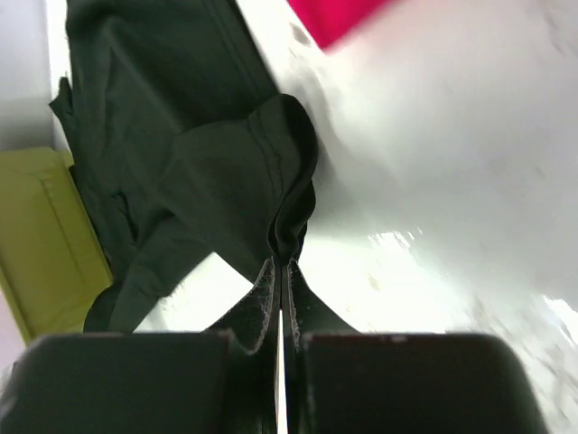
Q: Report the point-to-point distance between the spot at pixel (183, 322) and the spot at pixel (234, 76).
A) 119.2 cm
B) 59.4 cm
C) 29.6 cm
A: C
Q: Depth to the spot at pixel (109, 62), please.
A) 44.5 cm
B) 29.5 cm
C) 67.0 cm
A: B
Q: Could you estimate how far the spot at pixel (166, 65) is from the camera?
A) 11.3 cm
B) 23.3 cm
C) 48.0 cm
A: B
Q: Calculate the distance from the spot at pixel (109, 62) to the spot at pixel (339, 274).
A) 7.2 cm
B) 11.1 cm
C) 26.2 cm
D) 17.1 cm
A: C
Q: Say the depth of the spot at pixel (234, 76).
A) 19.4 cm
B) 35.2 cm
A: A
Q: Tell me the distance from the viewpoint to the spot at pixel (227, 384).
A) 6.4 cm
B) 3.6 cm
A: B
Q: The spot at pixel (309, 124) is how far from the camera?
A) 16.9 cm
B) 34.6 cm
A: A
